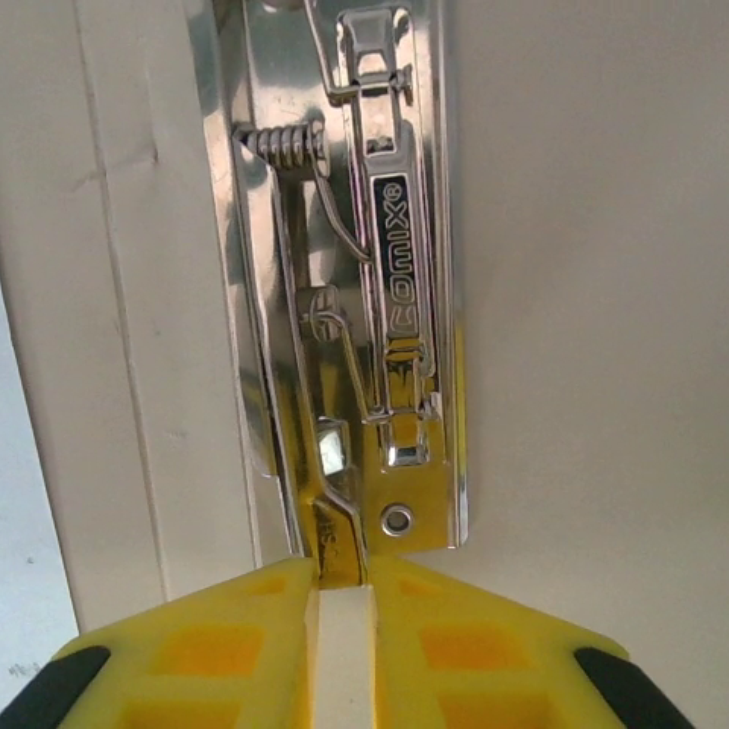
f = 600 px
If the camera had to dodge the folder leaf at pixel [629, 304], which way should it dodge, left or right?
left
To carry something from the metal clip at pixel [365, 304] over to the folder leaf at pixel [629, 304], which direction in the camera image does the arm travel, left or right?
right
